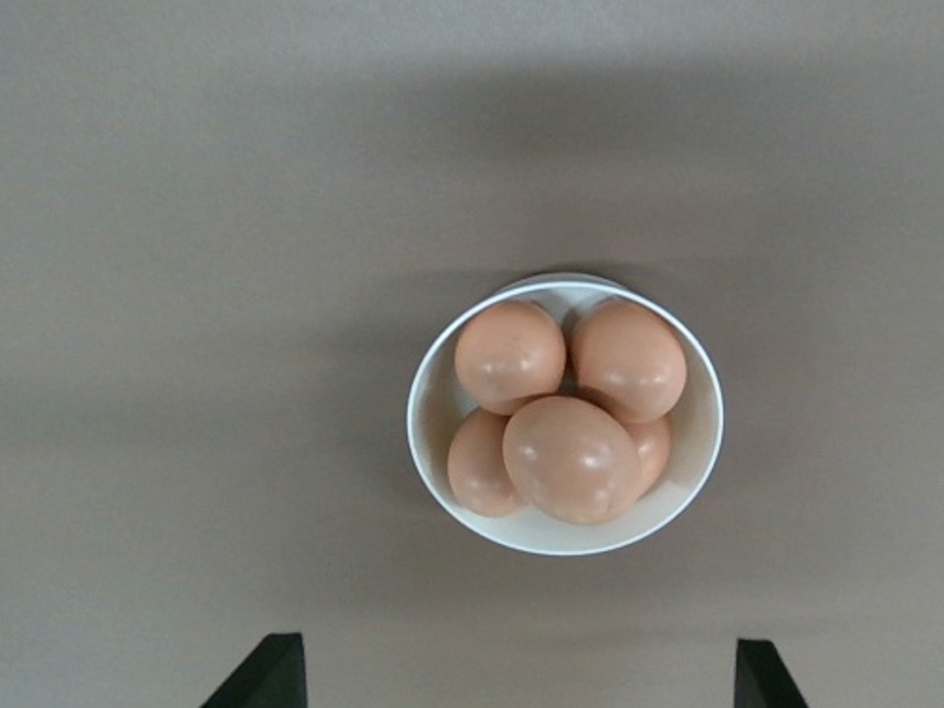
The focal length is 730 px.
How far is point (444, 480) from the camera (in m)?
0.290
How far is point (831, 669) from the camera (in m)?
0.406
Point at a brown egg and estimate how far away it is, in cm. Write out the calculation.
Location: (573, 459)
Edges: (521, 409), (622, 511)
Span in pixels = sqrt((622 - 521)^2 + (511 - 409)^2) = 144 px
Real span ≈ 5.0 cm
Distance from the camera = focal length * real span / span in pixels = 730 * 5.0 / 144 = 25.3 cm
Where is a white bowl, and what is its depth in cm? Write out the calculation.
Location: (438, 404)
Edges: (430, 349), (701, 485)
Span in pixels = sqrt((701 - 430)^2 + (485 - 349)^2) = 303 px
Real span ≈ 11.8 cm
Distance from the camera = focal length * real span / span in pixels = 730 * 11.8 / 303 = 28.4 cm
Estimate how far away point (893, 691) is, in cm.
41.6
